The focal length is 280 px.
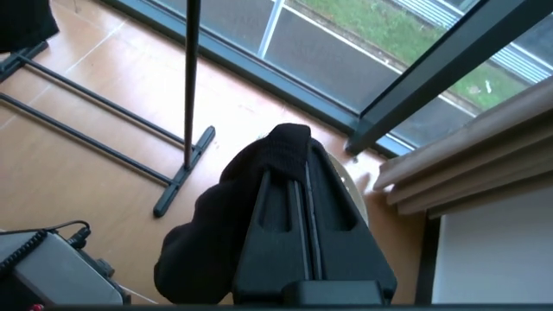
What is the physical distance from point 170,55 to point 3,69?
24.34 inches

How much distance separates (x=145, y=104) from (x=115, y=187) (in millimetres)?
365

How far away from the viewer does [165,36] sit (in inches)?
51.47

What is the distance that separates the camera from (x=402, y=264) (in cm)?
115.7

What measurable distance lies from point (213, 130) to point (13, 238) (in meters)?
0.703

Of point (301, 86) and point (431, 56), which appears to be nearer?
point (431, 56)

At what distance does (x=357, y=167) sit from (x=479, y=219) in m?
0.496

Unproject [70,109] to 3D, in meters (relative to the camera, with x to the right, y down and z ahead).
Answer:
(-0.800, -0.189, 1.067)

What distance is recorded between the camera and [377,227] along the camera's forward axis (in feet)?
3.921

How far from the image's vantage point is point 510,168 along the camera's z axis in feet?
2.731

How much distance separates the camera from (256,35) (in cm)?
123.4

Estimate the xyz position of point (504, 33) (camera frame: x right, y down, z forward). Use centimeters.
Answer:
(55.6, -30.7, 68.1)

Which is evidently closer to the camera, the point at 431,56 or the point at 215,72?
the point at 431,56

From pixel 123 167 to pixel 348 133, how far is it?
975mm

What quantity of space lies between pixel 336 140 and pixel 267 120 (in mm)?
344

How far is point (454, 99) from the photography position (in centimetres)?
107.2

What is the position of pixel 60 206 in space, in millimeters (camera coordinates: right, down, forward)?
(-726, 161, 927)

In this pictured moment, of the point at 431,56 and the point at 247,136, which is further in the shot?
the point at 247,136

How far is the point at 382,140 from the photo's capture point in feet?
4.320

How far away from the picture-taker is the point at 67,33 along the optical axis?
1.192 meters

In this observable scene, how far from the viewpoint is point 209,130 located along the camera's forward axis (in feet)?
3.835
